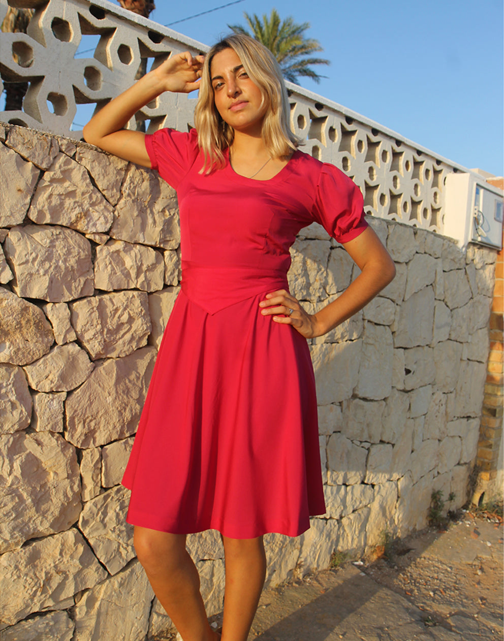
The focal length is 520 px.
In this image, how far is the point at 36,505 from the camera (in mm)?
1875

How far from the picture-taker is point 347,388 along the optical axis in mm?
3156

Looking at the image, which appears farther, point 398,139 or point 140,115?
point 398,139

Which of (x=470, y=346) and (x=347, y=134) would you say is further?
(x=470, y=346)

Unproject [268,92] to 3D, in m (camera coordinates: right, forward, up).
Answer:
(0.06, 1.78, 0.78)

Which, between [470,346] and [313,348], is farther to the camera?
[470,346]

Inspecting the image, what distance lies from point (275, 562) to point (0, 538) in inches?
58.6

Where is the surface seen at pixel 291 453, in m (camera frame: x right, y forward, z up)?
(0.13, 1.71, -0.44)

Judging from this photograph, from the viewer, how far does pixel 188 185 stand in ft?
5.91

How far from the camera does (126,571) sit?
2160mm

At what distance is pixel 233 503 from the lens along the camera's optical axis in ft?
5.46

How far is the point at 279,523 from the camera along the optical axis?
1.71 m

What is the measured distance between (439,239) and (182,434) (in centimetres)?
286

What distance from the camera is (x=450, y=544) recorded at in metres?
3.80

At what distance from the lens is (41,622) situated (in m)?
1.91

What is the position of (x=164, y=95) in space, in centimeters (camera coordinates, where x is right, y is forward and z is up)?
(-37, 220, 95)

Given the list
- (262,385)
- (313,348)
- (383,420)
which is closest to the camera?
(262,385)

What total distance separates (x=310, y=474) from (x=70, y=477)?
0.90 m

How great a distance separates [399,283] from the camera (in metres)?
3.49

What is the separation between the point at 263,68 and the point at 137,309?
102 cm

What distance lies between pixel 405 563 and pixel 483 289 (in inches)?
91.3

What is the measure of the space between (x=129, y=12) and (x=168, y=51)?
0.22 meters

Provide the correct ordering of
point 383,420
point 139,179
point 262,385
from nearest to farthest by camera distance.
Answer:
point 262,385 → point 139,179 → point 383,420
